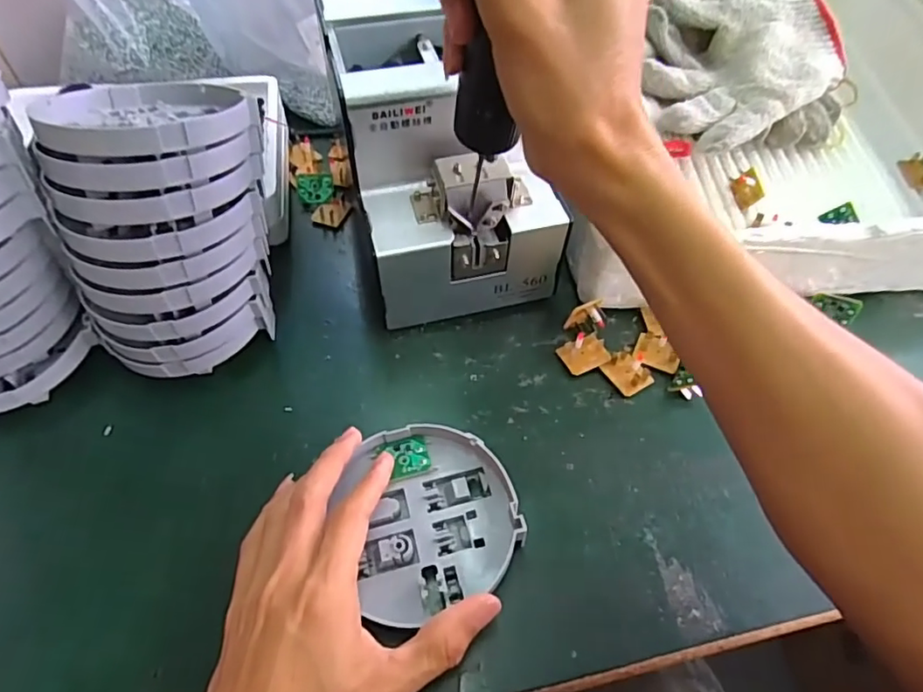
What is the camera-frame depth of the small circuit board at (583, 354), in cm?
38.2
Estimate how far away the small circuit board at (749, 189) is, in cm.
43.6
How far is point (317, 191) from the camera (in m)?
0.466
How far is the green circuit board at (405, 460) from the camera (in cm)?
32.7
